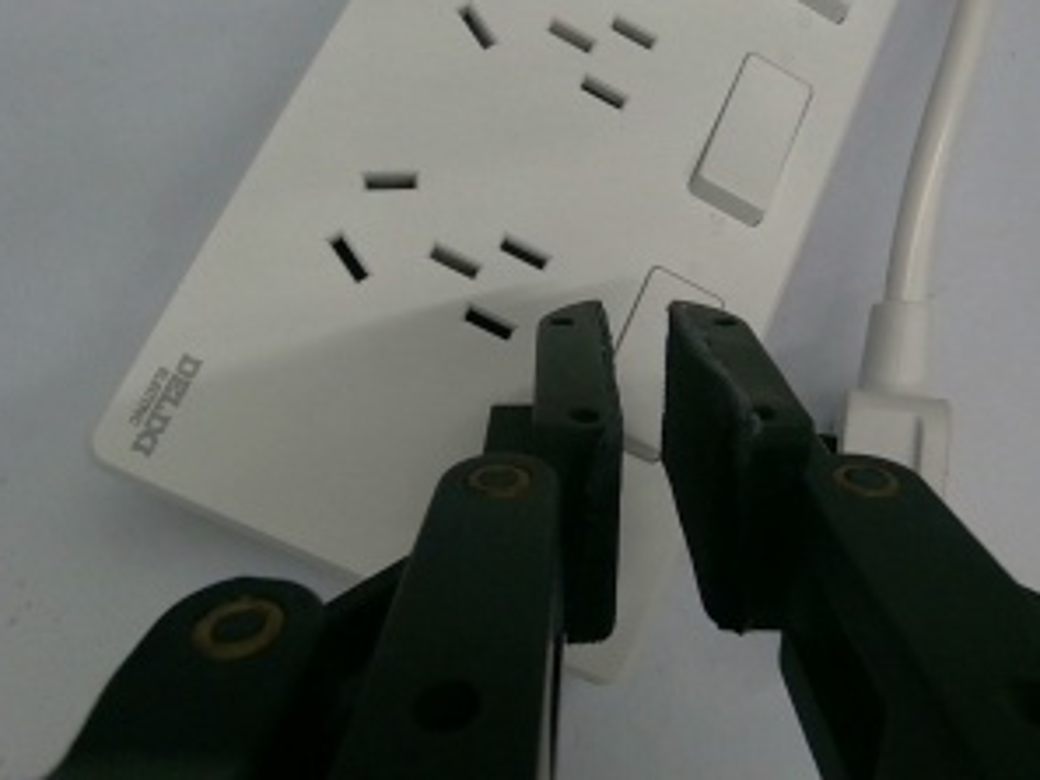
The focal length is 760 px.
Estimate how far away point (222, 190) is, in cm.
13.6
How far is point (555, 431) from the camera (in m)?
0.08
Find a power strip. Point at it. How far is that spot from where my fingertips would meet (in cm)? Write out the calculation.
Where the fingertips would meet: pixel (649, 411), depth ~ 11.4 cm
Power strip: pixel (555, 141), depth ~ 12.5 cm
Ahead = object depth - fingertip depth = 12.5 - 11.4 = 1.1 cm
Right of the fingertips ~ -1.5 cm
Down from the fingertips ~ -4.4 cm
Straight-line distance = sqrt(ahead**2 + right**2 + down**2) = sqrt(1.1**2 + (-1.5)**2 + (-4.4)**2) = 4.8 cm
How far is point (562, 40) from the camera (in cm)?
12.8
